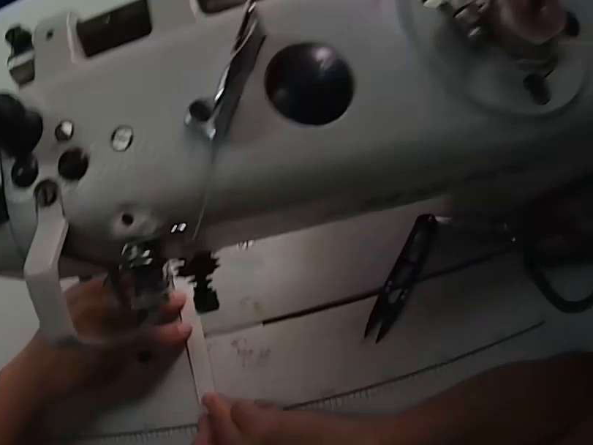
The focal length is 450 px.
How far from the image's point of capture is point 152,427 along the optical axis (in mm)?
332

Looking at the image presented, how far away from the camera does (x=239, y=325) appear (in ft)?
1.150

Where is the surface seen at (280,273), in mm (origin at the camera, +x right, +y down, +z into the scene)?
(-12, 39, 353)

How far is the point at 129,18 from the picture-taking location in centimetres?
15.8

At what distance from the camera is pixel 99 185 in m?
0.136

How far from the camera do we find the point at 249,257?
1.156 ft

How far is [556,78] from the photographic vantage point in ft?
0.458

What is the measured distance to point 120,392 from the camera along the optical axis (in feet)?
1.095

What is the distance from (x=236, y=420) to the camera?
285 mm

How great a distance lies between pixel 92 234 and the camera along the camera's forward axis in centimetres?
13.9
